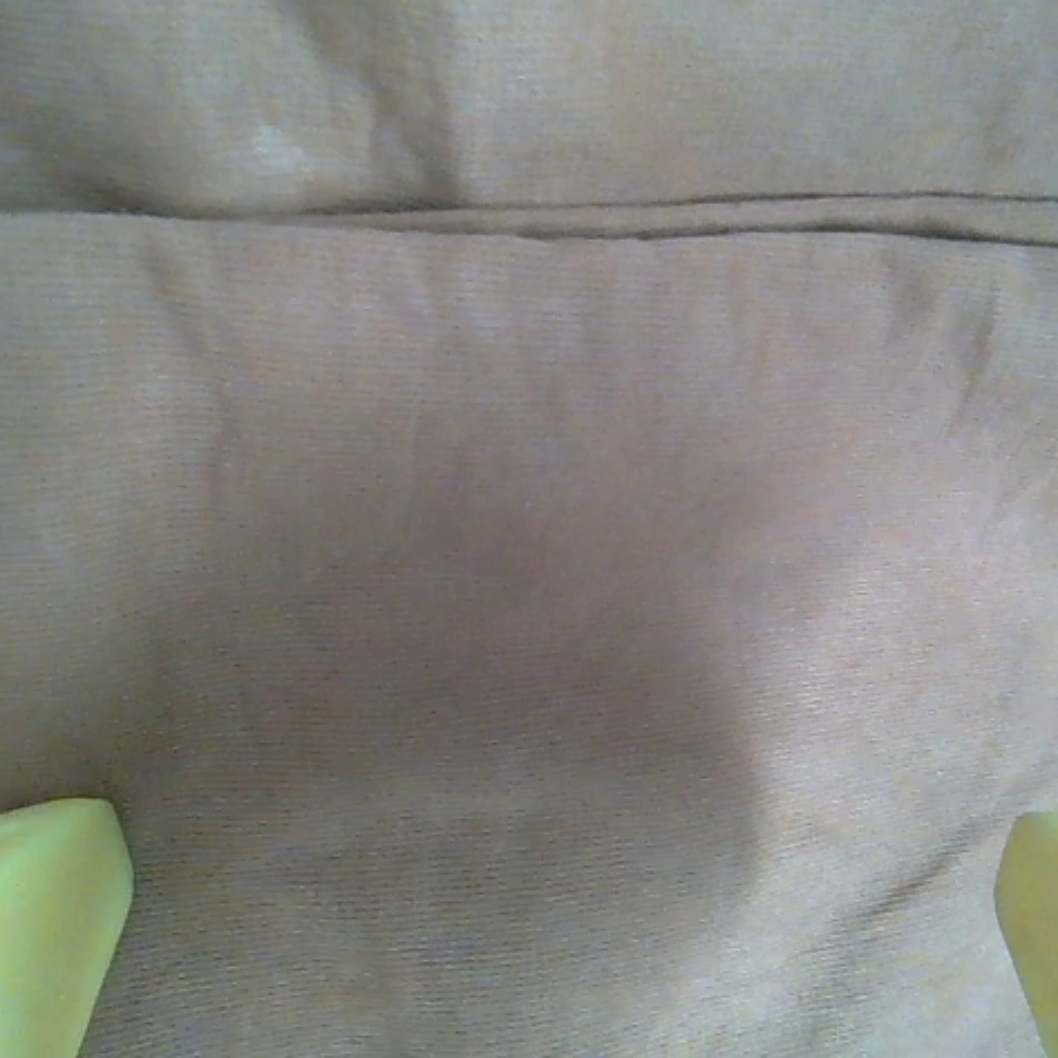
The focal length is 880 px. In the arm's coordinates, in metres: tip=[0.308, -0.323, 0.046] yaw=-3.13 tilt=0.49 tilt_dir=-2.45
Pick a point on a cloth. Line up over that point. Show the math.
Cloth: pixel (567, 600)
Where the gripper would land: (498, 770)
Error right in the image ~ 0.012 m
Error up in the image ~ 0.020 m
Image right, in the arm's axes = (cos(yaw), sin(yaw)) = (cos(-3.13), sin(-3.13)) = (-1.000, -0.012)
Image up, in the arm's axes = (-sin(yaw), cos(yaw)) = (0.012, -1.000)
Move = error right * image right + error up * image up = 0.012 * (-1.000, -0.012) + 0.020 * (0.012, -1.000) = (-0.012, -0.020) m
Goal = tip + move = (0.308, -0.323) + (-0.012, -0.020) = (0.296, -0.343) m
Length of the move = sqrt((-0.012)**2 + (-0.020)**2) = 0.023 m
Already lined up (within 0.02 m)? 0.023 >= 0.02, so no
